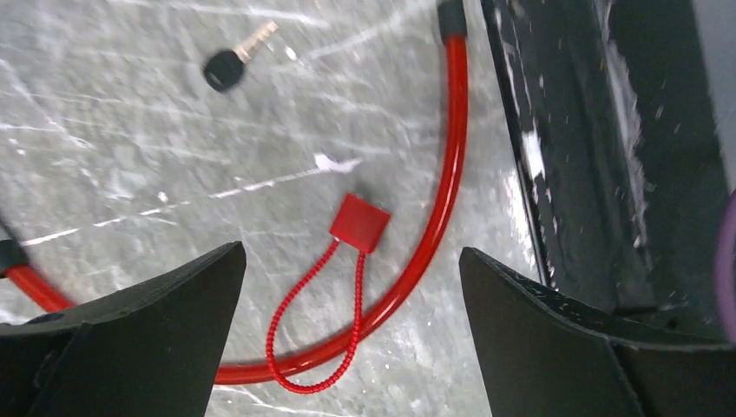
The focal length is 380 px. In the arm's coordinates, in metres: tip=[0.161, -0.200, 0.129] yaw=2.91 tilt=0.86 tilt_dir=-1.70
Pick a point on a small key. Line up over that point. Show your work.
Small key: pixel (223, 69)
Where the gripper would land: (375, 233)
Gap right in the image ≈ -0.110 m
Gap up in the image ≈ 0.113 m
Image right, in the arm's axes = (cos(yaw), sin(yaw)) = (cos(2.91), sin(2.91)) = (-0.973, 0.230)
Image up, in the arm's axes = (-sin(yaw), cos(yaw)) = (-0.230, -0.973)
Move = gap right × image right + gap up × image up = -0.110 × (-0.973, 0.230) + 0.113 × (-0.230, -0.973) = (0.081, -0.135) m
Goal = tip + move = (0.161, -0.200) + (0.081, -0.135) = (0.242, -0.335) m
Distance to move = √(0.081² + (-0.135)²) = 0.157 m
Already lined up (within 0.02 m)? 0.157 ≥ 0.02, so no
